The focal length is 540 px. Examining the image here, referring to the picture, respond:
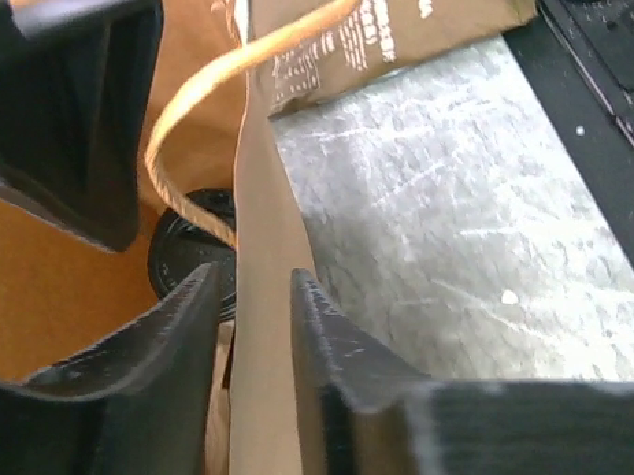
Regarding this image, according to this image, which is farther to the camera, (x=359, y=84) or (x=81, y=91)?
(x=359, y=84)

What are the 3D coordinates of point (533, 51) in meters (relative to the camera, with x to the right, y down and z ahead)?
(0.162, -0.140, 0.408)

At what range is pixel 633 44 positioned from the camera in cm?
36.0

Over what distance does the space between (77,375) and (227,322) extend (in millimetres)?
283

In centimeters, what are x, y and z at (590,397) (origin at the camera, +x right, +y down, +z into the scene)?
(1.7, 1.0, 3.5)

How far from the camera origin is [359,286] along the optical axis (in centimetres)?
43.8

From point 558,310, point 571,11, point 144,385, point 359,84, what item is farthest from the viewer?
point 359,84

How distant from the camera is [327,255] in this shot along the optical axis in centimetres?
46.3

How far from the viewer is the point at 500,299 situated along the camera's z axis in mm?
374

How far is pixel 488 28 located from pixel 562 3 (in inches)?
2.08

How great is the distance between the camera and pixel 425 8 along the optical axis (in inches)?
17.30

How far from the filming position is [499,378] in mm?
364

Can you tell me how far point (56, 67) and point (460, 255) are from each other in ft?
1.076

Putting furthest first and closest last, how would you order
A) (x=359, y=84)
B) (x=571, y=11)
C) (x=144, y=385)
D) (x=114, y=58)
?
(x=359, y=84) → (x=571, y=11) → (x=114, y=58) → (x=144, y=385)

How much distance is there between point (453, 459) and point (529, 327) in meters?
0.353

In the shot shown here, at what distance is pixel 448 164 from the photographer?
1.382 feet

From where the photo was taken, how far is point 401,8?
0.449 meters

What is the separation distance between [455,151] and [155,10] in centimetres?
32.7

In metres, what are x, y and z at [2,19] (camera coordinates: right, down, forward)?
(-0.052, -0.036, 0.084)

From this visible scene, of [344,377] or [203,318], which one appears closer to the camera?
[344,377]

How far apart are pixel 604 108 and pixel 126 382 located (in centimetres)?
38.4

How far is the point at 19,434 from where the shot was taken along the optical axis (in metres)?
0.042

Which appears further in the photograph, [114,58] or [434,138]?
[434,138]
